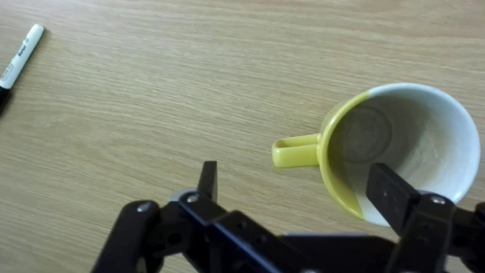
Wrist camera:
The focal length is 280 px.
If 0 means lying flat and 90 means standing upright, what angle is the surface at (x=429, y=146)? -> 87°
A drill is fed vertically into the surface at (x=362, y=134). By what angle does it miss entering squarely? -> 0°
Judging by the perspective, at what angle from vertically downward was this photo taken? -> 13°
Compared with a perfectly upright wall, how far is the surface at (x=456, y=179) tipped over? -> 13°
